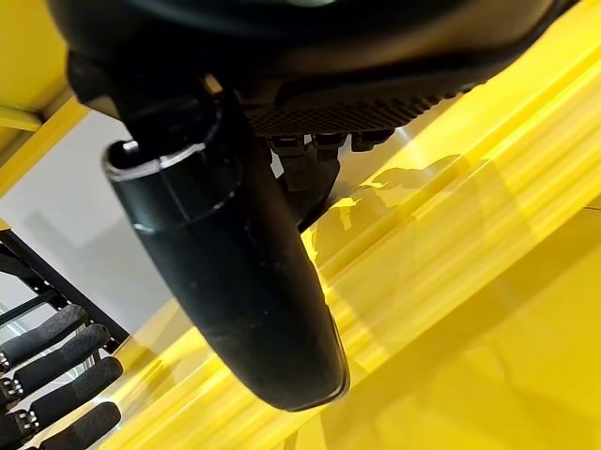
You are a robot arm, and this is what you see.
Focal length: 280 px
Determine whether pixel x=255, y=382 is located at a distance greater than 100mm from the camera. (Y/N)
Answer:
N
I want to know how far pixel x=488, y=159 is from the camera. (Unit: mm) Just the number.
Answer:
108
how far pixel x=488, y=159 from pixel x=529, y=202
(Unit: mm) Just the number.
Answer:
24
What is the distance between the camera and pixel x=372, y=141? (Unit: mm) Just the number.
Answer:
103
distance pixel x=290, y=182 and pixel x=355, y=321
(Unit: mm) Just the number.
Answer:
97
